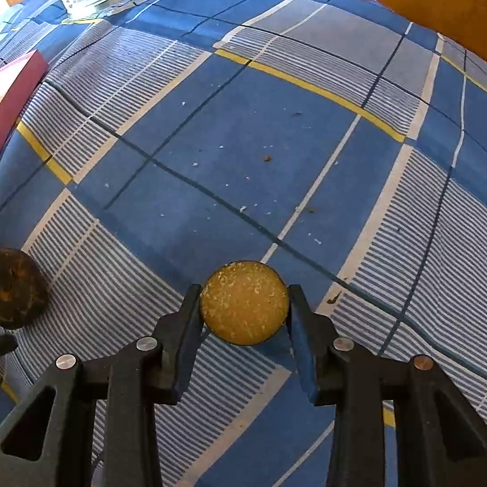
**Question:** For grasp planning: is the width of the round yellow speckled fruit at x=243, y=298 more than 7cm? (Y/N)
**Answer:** N

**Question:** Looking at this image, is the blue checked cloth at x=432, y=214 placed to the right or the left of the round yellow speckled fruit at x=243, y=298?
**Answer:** right

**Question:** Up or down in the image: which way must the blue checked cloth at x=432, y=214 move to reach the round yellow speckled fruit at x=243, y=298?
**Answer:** down

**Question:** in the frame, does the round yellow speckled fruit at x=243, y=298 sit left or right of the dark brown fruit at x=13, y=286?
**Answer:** right

